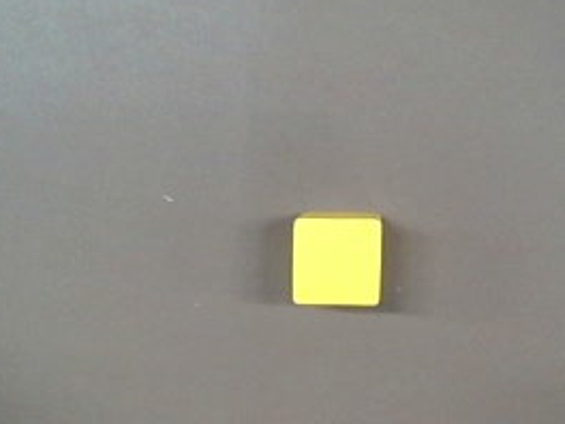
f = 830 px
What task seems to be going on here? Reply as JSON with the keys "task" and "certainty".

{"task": "possibly getting ready to pick up the block", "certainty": "low"}

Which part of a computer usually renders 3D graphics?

The graphics processor (GPU).

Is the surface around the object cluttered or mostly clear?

The surface is mostly clear, with only a few tiny specks on it.

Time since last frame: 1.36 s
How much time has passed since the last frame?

It has been 1.36 s since the last frame.

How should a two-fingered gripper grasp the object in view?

Pinch it gently by two opposite sides.

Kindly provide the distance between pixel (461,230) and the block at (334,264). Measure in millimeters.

about 92 millimeters

